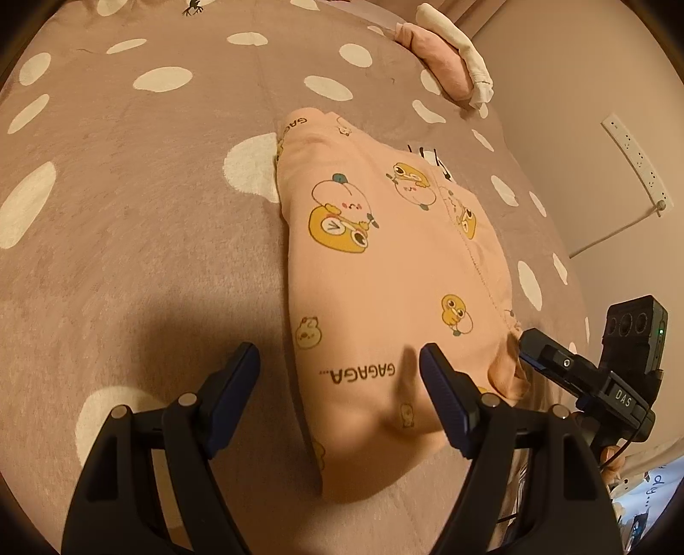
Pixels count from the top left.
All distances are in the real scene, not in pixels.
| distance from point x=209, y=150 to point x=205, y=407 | 161 mm |
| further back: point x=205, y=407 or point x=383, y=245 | Point x=383, y=245 |
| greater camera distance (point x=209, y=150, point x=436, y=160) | Point x=436, y=160 |
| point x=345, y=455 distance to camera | 92 mm |
